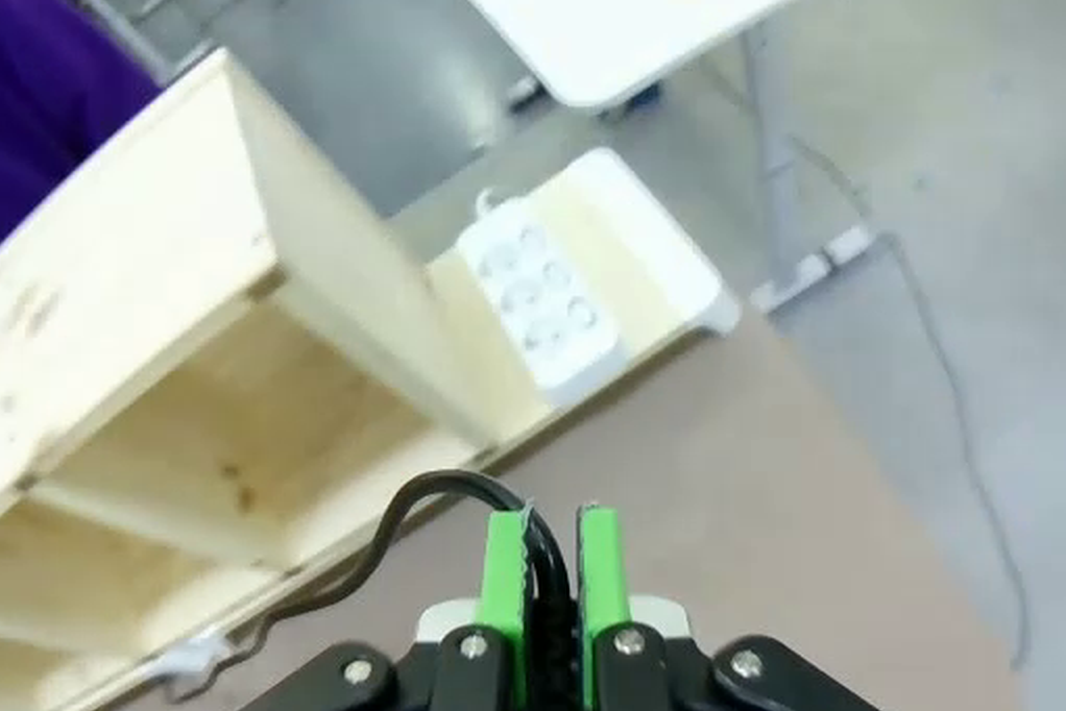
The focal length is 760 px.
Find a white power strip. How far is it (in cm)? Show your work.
Position in the image: (564, 332)
Edge pixels: (501, 323), (580, 276)
Apparent size = √((580 − 501)² + (323 − 276)²) = 92 px
Actual size ≈ 7.1 cm
Distance = focal length × actual size / apparent size = 760 × 7.1 / 92 = 58.7 cm
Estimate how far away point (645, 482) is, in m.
0.585
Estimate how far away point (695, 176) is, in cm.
180.8
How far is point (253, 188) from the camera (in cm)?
36.1
